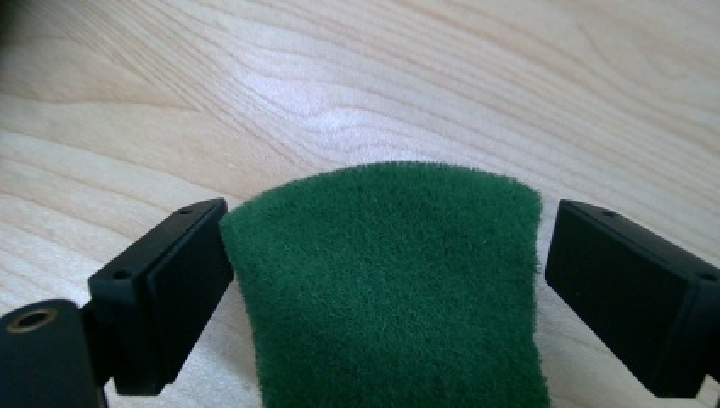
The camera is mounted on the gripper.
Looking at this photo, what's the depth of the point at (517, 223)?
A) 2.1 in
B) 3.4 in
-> B
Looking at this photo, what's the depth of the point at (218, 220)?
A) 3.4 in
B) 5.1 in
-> A
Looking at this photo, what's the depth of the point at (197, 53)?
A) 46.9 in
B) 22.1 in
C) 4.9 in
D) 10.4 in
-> C
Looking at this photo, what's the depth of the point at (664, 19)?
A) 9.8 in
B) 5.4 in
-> B
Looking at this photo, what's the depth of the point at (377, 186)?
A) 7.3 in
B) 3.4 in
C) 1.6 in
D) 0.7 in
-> B
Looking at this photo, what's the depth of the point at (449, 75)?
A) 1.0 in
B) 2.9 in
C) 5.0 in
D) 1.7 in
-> C
